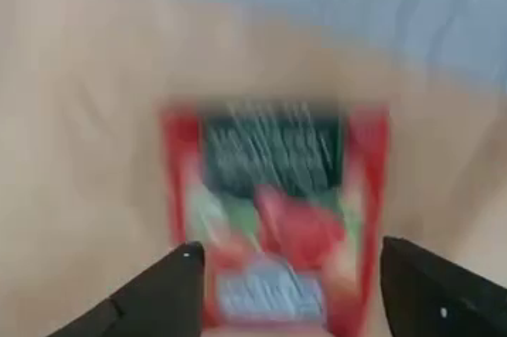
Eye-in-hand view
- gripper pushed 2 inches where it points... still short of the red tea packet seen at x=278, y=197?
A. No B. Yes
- A
